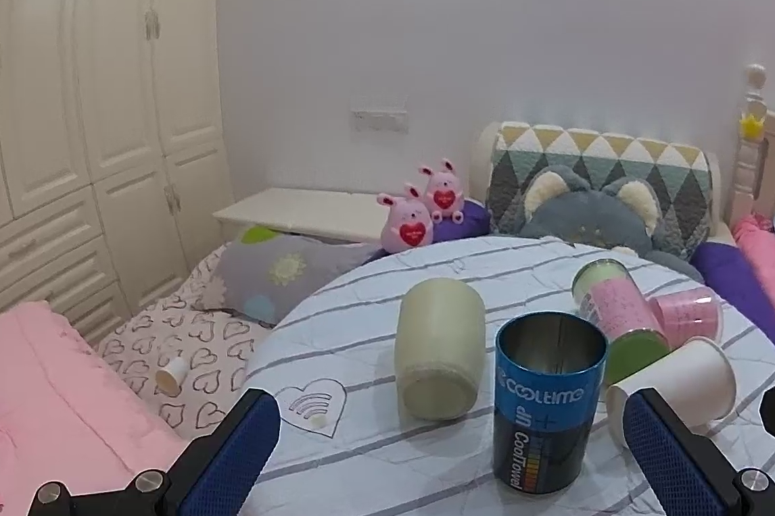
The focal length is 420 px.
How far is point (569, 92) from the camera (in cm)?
119.4
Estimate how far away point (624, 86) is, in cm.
111.3
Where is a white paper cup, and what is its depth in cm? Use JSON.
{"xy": [674, 388], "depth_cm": 25.4}
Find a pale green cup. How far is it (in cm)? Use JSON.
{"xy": [439, 358], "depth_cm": 28.9}
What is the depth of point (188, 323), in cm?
113.7
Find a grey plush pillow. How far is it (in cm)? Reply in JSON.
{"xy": [586, 219], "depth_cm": 99.9}
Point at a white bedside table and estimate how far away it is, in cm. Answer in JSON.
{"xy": [301, 212], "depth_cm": 148.9}
